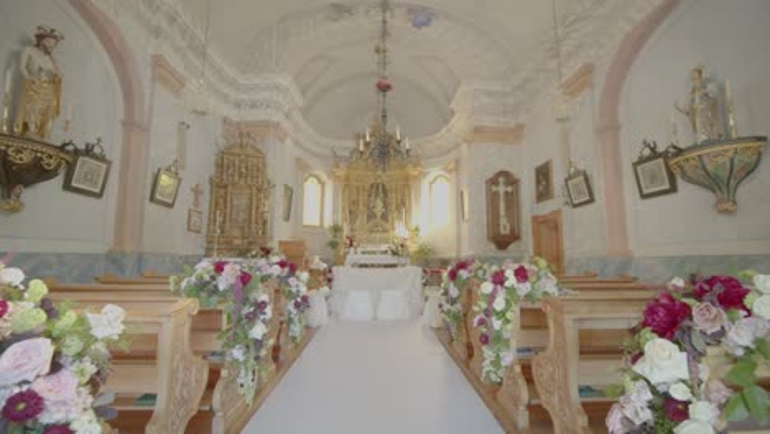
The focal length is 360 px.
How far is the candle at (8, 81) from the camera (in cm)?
403.9
